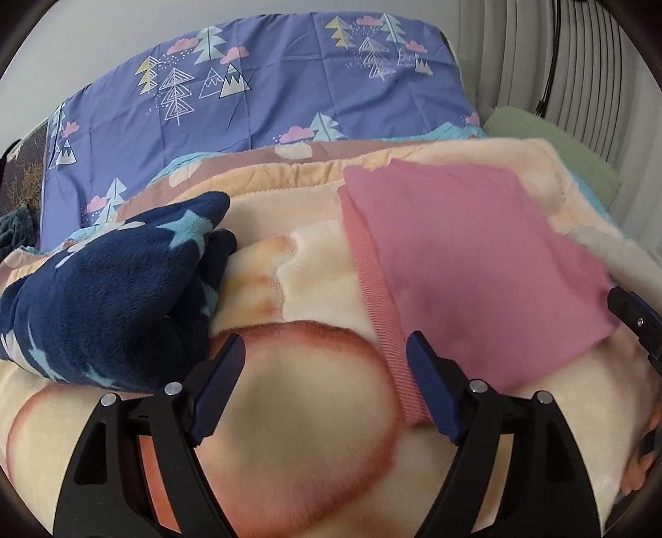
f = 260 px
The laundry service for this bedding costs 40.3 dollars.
Compute the depth of the spot at pixel x=514, y=351 in camera coordinates. Measure in inches. Number only. Answer: 4.7
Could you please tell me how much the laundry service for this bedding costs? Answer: 40.3 dollars.
Along the camera's viewing axis, how much farther is the plush peach blanket at x=297, y=418 than the spot at pixel x=209, y=388, in inches? Number only. Answer: 1.6
Please report the distance between the lens and the blue-violet sheet at x=265, y=103. Measure in inches. Number only. Answer: 22.2
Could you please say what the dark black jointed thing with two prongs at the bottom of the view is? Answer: A gripper.
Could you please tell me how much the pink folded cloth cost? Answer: Can't tell from the photo.
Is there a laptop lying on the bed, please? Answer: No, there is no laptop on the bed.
How far is the spot at pixel x=278, y=239 from where the picture was taken, in inches? Number only. Answer: 9.9
